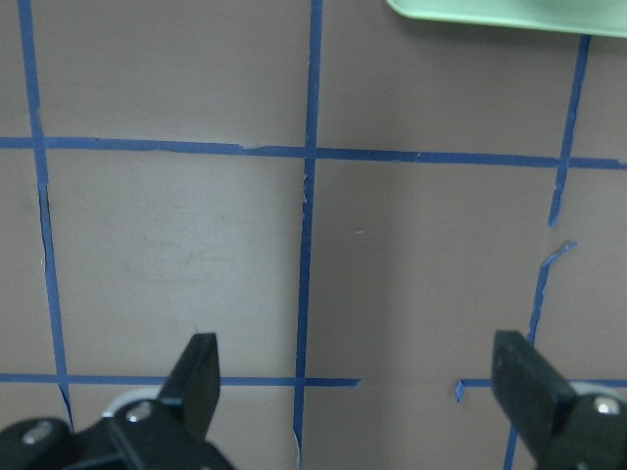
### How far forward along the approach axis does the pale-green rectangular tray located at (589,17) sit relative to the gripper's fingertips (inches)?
About 11.2 in

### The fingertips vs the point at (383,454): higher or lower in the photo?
Higher

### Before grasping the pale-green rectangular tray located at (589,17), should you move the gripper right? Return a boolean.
True

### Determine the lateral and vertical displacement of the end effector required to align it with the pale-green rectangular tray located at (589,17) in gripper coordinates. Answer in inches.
Right by 8.5 in, then up by 6.8 in

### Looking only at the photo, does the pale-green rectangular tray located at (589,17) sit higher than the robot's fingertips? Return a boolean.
True

